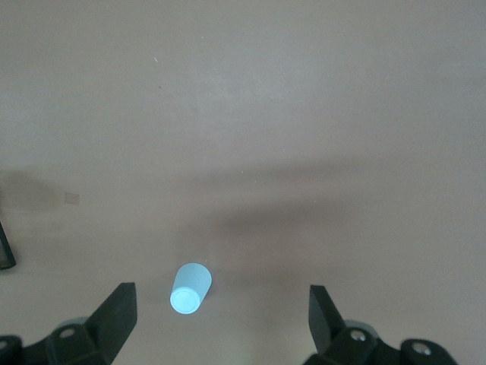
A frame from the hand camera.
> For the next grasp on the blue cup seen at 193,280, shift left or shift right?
Left.
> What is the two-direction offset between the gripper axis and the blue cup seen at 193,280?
Left 8.5 cm; down 17.3 cm.
